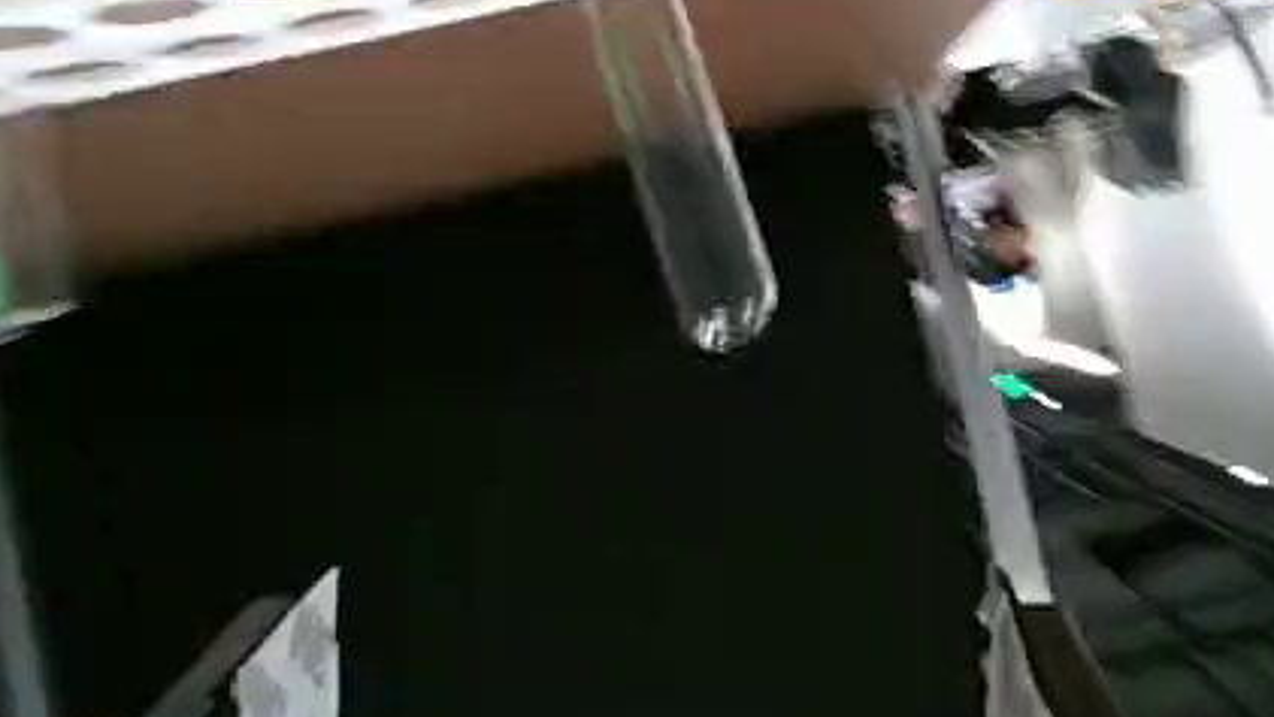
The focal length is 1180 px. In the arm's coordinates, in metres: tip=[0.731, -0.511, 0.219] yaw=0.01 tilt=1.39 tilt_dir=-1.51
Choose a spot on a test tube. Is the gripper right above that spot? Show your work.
Test tube: at (661, 134)
Spot straight below the gripper: above the image
Error right in the image ~ 0.012 m
Error up in the image ~ -0.068 m
Image right, in the arm's axes = (cos(yaw), sin(yaw)) = (cos(0.01), sin(0.01)) = (1.000, 0.010)
Image up, in the arm's axes = (-sin(yaw), cos(yaw)) = (-0.010, 1.000)
Move = error right * image right + error up * image up = 0.012 * (1.000, 0.010) + (-0.068) * (-0.010, 1.000) = (0.013, -0.068) m
New position = tip + move = (0.731, -0.511) + (0.013, -0.068) = (0.744, -0.579) m
Distance to move = sqrt(0.013**2 + (-0.068)**2) = 0.069 m
Lined up (within 0.02 m)? 0.069 >= 0.02, so no
